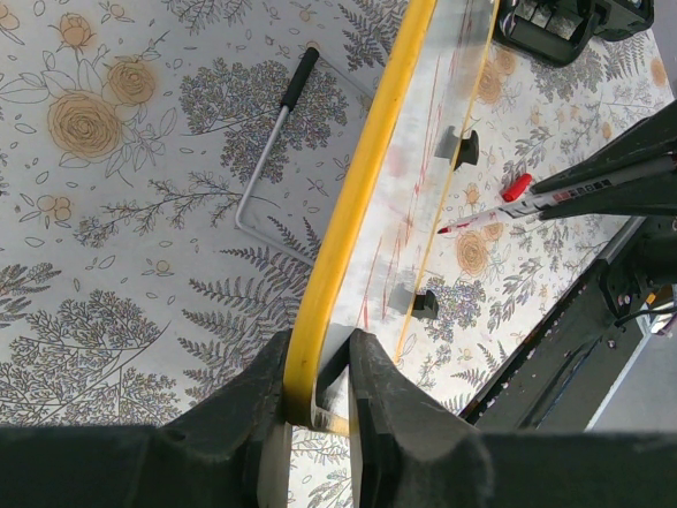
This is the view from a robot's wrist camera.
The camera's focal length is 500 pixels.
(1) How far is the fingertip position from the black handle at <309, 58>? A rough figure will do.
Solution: Looks like 29 cm.
